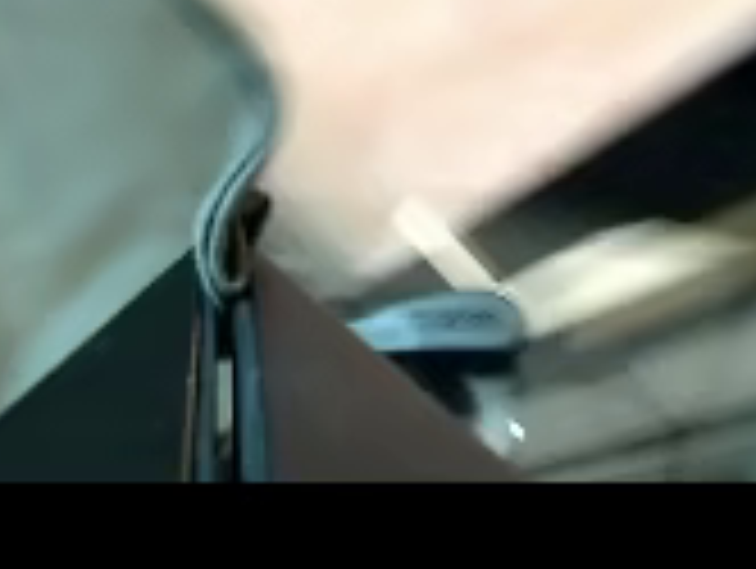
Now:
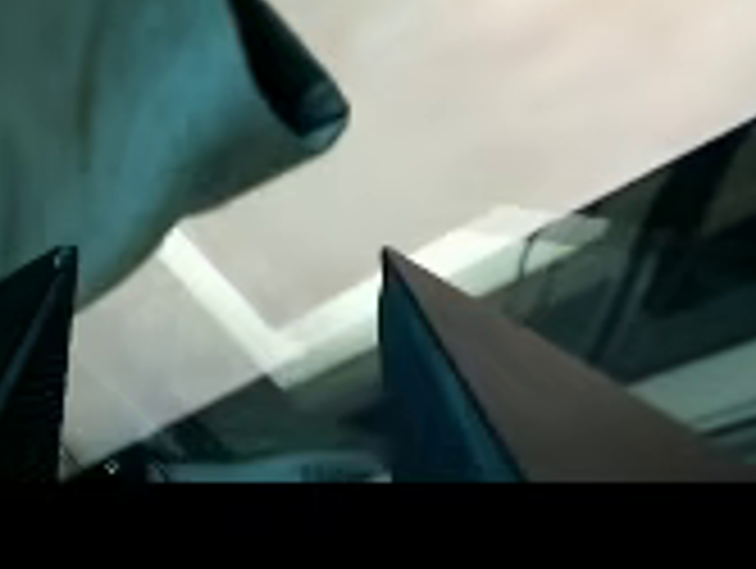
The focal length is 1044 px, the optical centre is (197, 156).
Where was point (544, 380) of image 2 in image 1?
on the gripper
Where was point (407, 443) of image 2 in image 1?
on the gripper
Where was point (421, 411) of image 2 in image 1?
on the gripper
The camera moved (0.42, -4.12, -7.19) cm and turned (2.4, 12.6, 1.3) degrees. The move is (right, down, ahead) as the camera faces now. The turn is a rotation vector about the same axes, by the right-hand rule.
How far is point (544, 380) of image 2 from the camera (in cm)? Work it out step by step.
In image 1: it moves with the camera, so can't triangulate
Depth ≈ 11.8 cm
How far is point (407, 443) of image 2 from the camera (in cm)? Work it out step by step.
In image 1: it moves with the camera, so can't triangulate
Depth ≈ 15.0 cm
